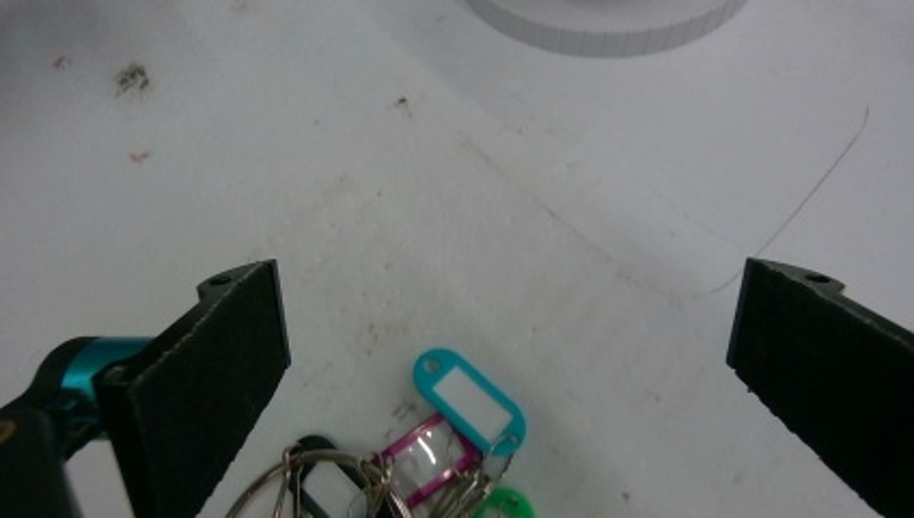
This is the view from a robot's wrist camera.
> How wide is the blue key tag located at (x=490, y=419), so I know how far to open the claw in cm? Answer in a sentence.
The real width of the blue key tag located at (x=490, y=419) is roughly 2.0 cm.
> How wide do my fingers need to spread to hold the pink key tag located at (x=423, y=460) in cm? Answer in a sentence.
The physical width of the pink key tag located at (x=423, y=460) comes out to 3.0 cm.
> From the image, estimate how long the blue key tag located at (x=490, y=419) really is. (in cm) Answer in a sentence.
At full length, the blue key tag located at (x=490, y=419) measures close to 4.8 cm.
